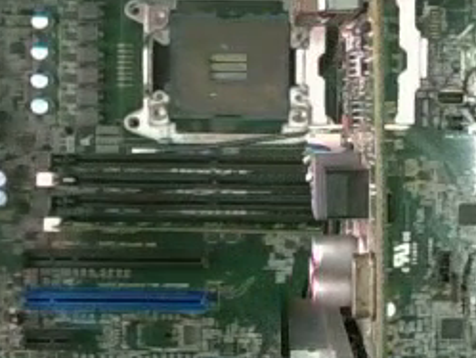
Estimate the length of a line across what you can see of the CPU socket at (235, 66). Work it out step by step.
Physical span ≈ 8.5 cm
Edge pixels: (142, 66), (316, 66)
Span in pixels = 316 − 142 = 174 px
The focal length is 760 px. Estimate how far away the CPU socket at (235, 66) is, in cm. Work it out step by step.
Distance from the camera = focal length × physical span / span in pixels = 760 × 8.5 / 174 = 37.1 cm
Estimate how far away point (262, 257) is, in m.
0.38
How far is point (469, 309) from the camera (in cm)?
38.0
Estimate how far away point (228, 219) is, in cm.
37.4
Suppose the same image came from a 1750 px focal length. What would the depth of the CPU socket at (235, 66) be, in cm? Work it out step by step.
Distance from the camera = focal length × physical span / span in pixels = 1750 × 8.5 / 174 = 85.5 cm
